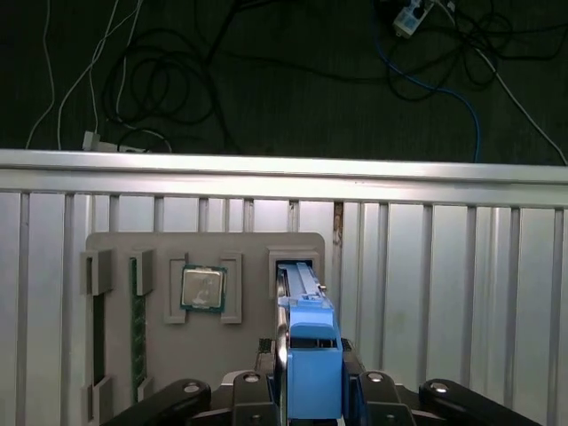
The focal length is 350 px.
- Jaw opening for the processor chip at pixel (202, 287)?
- 3.6 cm.
- From the camera's point of view, which is nearer: the grey holder at pixel (240, 355) or the disk at pixel (302, 293)?
- The disk.
